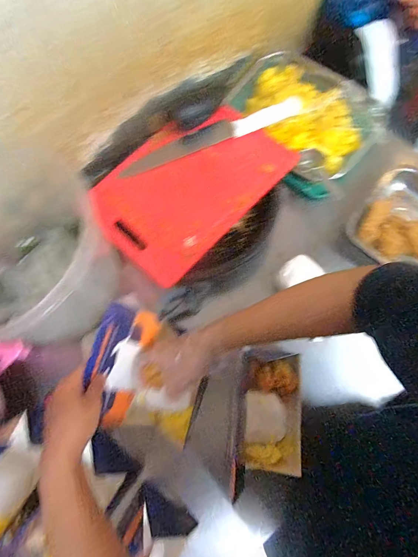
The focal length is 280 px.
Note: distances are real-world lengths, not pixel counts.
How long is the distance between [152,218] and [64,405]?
1.019 ft

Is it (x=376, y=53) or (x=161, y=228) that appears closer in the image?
(x=161, y=228)

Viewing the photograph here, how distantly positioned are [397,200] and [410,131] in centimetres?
51.6

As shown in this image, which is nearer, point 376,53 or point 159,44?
point 159,44

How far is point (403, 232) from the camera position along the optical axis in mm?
533

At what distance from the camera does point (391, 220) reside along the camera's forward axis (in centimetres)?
53.6

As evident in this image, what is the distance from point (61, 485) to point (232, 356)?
10.85 inches

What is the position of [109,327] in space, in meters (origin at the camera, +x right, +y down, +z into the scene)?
(-0.140, 0.069, 0.398)

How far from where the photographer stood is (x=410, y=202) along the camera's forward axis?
1.824ft

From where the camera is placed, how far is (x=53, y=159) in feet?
1.56

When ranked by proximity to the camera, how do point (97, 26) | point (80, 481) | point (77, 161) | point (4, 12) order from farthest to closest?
point (77, 161) > point (97, 26) > point (4, 12) > point (80, 481)

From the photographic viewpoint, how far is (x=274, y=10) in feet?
1.80

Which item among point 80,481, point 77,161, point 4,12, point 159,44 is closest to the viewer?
point 80,481

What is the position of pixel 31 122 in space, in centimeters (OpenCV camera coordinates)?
(-26.0, -22.8, 41.4)

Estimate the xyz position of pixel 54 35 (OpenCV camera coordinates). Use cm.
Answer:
(-20.5, -32.2, 37.5)

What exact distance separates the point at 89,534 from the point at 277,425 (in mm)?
277

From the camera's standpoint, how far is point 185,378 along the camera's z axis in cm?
36.9

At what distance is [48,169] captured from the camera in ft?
1.60

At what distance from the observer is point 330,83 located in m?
0.59

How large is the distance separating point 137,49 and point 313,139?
354mm

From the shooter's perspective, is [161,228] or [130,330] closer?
[130,330]

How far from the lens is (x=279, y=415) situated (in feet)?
1.45

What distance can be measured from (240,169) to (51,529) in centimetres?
52.5
